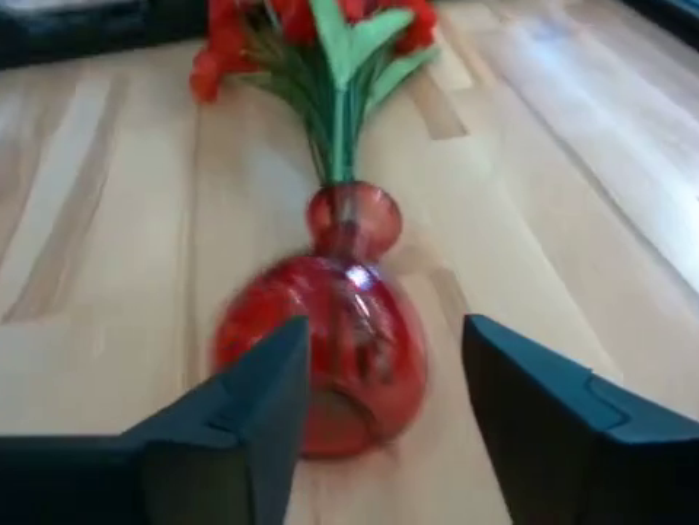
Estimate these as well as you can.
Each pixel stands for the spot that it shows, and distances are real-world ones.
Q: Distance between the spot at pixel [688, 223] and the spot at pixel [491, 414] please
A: ~7.6 in
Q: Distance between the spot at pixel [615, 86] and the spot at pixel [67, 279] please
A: ~13.5 in
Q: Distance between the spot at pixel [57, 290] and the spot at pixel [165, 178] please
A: ~3.4 in
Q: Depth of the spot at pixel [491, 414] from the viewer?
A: 3.6 in from the camera.
